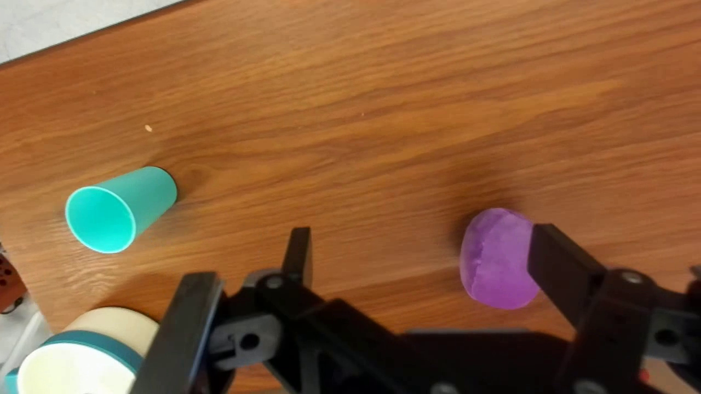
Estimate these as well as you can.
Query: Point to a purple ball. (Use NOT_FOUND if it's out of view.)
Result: (495, 262)
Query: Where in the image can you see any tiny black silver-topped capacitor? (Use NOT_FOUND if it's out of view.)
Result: NOT_FOUND
